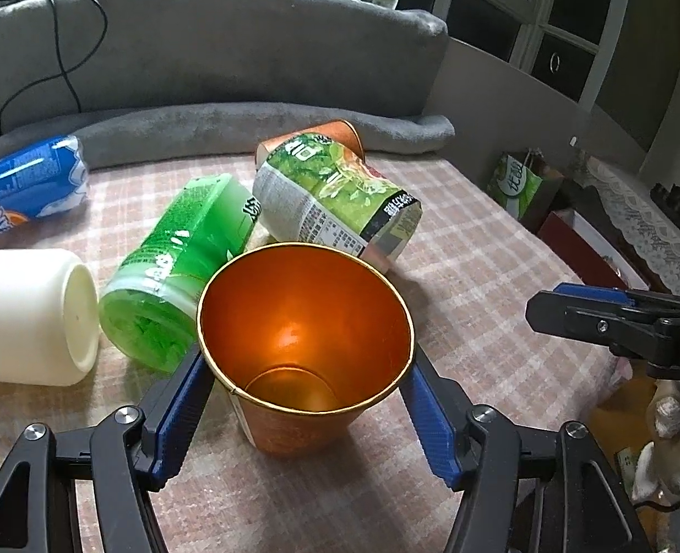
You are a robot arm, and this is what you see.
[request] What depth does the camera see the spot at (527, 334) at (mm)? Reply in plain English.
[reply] The z-distance from the camera to the spot at (527, 334) is 257 millimetres.
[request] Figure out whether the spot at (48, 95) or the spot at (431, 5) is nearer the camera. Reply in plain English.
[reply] Checking the spot at (431, 5) against the spot at (48, 95), the one with less depth is the spot at (48, 95).
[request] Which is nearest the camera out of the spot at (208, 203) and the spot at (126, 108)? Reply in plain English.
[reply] Of the spot at (208, 203) and the spot at (126, 108), the one in front from the camera's view is the spot at (208, 203).
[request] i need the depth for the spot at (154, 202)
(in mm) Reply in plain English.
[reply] By my estimate, the spot at (154, 202) is 263 millimetres from the camera.
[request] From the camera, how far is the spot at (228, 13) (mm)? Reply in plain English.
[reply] The distance from the camera to the spot at (228, 13) comes out to 267 millimetres.
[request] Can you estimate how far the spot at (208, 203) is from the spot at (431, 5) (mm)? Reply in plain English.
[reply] Measured in 3D, the distance from the spot at (431, 5) to the spot at (208, 203) is 1527 millimetres.
